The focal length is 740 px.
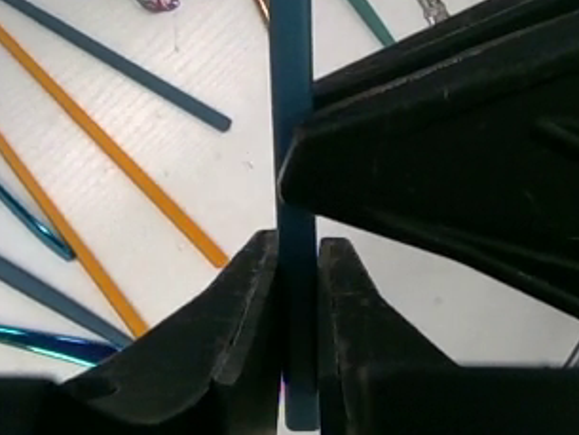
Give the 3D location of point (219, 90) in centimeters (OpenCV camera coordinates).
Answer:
(-3.5, -6.4, 37.2)

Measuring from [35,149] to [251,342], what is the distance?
0.880 ft

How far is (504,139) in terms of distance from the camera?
0.304 ft

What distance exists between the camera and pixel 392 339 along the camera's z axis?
0.299ft

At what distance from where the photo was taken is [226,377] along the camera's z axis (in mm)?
81

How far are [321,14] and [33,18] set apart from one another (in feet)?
0.490

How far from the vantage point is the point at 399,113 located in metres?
0.095

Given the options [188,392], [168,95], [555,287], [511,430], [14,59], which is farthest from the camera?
[168,95]

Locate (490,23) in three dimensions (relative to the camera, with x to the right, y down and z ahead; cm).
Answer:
(2.9, -2.7, 10.2)

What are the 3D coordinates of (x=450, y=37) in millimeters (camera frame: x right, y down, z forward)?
(23, -26, 104)

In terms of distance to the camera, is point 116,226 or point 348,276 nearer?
point 348,276

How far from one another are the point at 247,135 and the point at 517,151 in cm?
28.9

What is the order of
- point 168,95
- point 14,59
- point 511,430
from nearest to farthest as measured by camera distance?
point 511,430, point 14,59, point 168,95

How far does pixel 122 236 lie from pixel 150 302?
0.033 metres

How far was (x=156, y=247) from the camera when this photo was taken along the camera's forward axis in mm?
351

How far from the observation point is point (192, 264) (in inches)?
14.09

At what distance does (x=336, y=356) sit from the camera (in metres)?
0.086

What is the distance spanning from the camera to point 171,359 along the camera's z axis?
85mm

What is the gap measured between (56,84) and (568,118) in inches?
11.34

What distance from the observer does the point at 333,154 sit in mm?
100

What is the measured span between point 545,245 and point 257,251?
5.1 centimetres

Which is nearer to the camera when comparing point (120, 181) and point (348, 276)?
point (348, 276)
